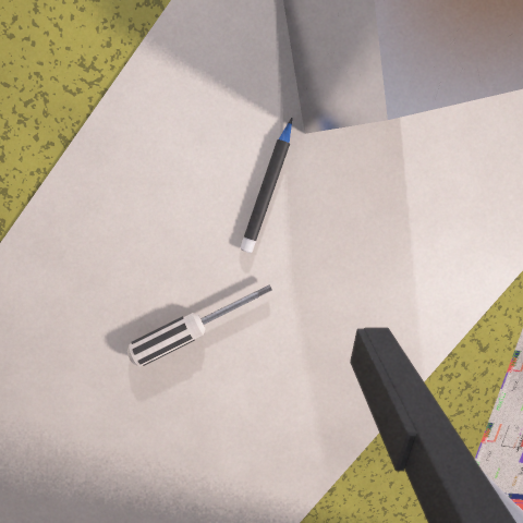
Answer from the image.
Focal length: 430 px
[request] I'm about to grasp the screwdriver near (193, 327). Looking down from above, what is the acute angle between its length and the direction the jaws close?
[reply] ~26 deg
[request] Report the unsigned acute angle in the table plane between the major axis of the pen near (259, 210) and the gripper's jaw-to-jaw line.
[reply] ~72 deg
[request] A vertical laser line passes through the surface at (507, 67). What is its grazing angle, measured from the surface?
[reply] ~90 deg
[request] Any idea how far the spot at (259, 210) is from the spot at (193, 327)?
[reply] ~8.7 cm
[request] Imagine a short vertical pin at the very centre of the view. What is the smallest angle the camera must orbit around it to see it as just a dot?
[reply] ~19 deg
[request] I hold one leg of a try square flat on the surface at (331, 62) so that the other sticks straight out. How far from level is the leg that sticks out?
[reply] ~0 deg
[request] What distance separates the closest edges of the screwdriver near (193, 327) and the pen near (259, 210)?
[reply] ~2.5 cm
